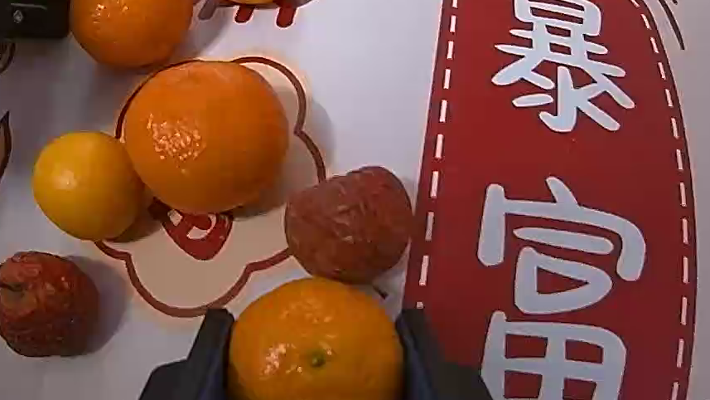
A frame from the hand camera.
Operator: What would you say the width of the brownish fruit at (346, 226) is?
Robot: 1.3 inches.
